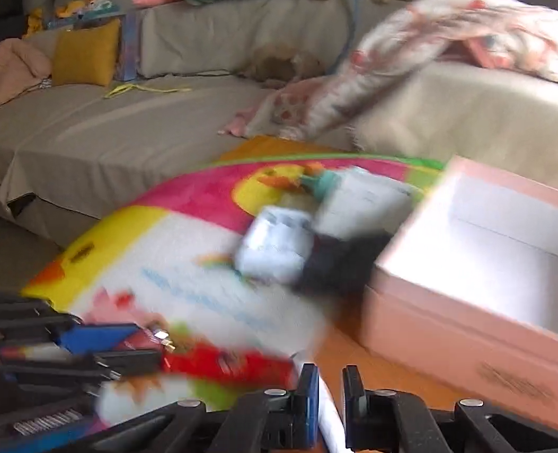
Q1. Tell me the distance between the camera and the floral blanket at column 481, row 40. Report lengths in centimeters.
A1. About 40.5 centimetres

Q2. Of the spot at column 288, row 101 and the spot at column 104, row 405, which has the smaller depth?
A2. The spot at column 104, row 405

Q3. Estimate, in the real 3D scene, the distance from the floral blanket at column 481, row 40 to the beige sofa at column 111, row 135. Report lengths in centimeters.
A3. About 78.6 centimetres

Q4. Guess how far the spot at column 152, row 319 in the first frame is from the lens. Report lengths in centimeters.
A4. About 27.4 centimetres

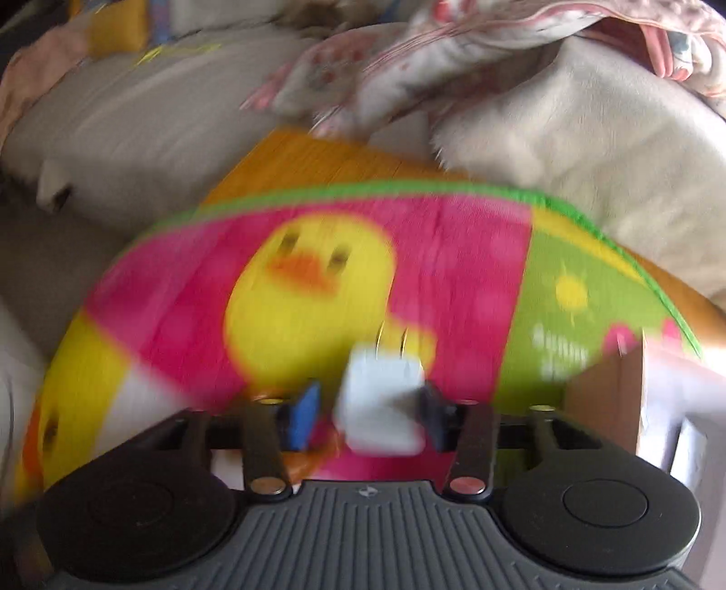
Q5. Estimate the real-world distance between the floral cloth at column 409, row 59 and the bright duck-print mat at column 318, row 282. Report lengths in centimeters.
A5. About 19.9 centimetres

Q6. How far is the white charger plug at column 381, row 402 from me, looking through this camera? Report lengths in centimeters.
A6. About 12.8 centimetres

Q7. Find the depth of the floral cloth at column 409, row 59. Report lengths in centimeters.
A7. About 22.1 centimetres

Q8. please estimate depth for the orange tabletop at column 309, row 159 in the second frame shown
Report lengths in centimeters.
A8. About 25.5 centimetres

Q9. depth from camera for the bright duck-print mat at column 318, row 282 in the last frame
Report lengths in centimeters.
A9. About 19.4 centimetres

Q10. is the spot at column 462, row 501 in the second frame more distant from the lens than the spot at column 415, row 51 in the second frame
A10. No

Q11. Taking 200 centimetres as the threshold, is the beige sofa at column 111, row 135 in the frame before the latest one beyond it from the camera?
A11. No

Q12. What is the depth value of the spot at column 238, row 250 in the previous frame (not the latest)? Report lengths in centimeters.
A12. About 33.6 centimetres

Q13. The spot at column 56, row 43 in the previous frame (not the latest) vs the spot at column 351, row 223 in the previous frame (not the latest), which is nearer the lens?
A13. The spot at column 351, row 223 in the previous frame (not the latest)

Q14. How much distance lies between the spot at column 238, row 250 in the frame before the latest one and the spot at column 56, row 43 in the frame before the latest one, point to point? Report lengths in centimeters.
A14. About 173.8 centimetres

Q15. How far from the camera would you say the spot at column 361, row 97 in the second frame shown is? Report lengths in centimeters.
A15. About 26.4 centimetres

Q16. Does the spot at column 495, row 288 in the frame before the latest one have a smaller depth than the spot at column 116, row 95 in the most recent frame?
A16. Yes

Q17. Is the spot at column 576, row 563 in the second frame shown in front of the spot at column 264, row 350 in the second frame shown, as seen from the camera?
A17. Yes

